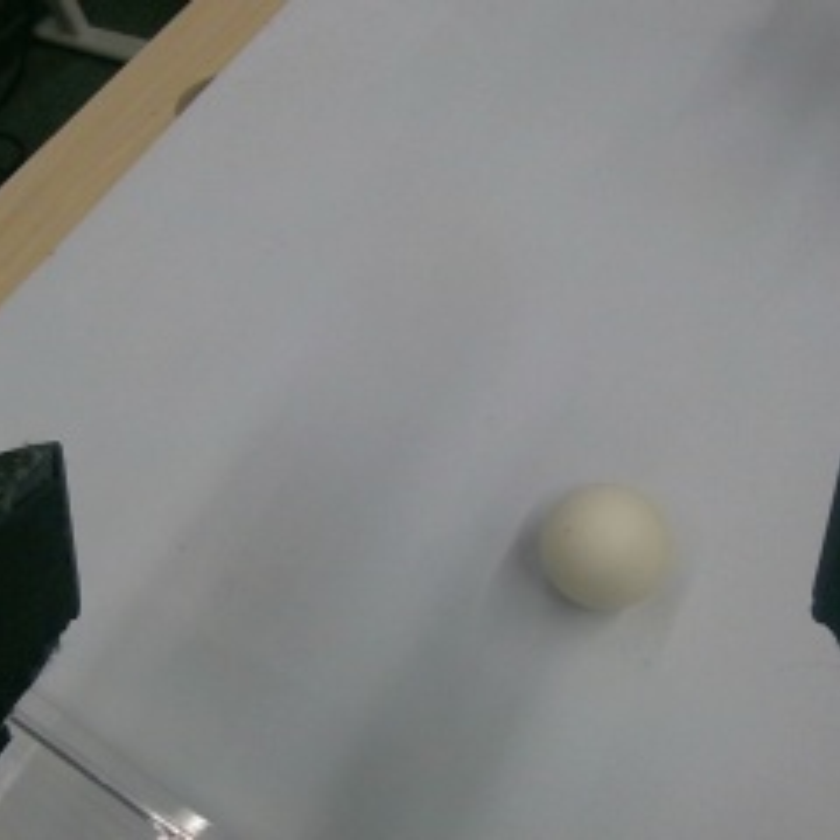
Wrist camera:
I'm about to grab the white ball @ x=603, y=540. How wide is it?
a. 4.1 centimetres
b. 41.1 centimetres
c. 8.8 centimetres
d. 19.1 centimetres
a.

